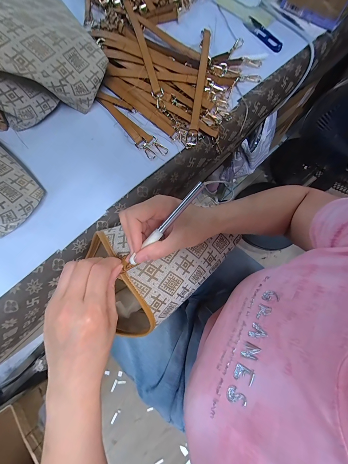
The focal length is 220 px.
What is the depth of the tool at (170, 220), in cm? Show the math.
Opposite edges: (204, 184), (130, 263)
True size across the line of sight: about 12.6 cm
Apparent size = sqrt((204 - 130)^2 + (263 - 184)^2) = 108 px
Distance = focal length * true size / apparent size = 220 * 12.6 / 108 = 25.7 cm
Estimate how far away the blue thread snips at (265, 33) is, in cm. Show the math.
Opposite edges: (246, 22), (279, 51)
True size across the line of sight: about 10.3 cm
Apparent size = sqrt((279 - 246)^2 + (51 - 22)^2) = 44 px
Distance = focal length * true size / apparent size = 220 * 10.3 / 44 = 51.5 cm
